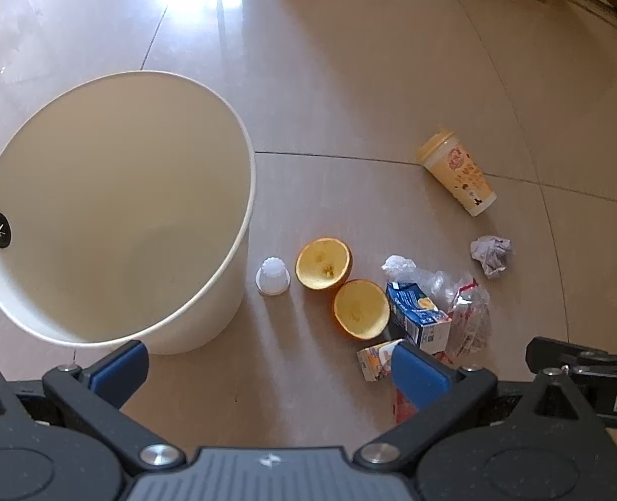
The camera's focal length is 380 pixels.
(1) What is the distance between the camera and the yellow cup at 458,174? Round it.
Solution: The scene depth at the yellow cup at 458,174 is 55 cm.
(2) How far back from the lens is the crumpled paper ball at 491,256? Round it.
Solution: Relative to the camera, the crumpled paper ball at 491,256 sits at a depth of 55 cm.
(3) Taking depth into account, what's the distance between point 185,271 and point 380,392? Round it.
Solution: The Euclidean distance from point 185,271 to point 380,392 measures 31 cm.
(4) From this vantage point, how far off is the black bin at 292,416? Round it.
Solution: I can't answer that: there isn't a black bin in the photo.
(5) distance from camera to point 448,163? Round it.
Solution: Looking through the camera, point 448,163 is about 56 cm away.
(6) Determine whether the small white cap at 273,275 or point 111,185 is closer to the camera.
Solution: Of point 111,185 and the small white cap at 273,275, the one nearer the lens is point 111,185.
(7) What's the z-distance of the blue carton at 418,314 from the camera? Round it.
Solution: The blue carton at 418,314 appears at a camera distance of 44 cm.
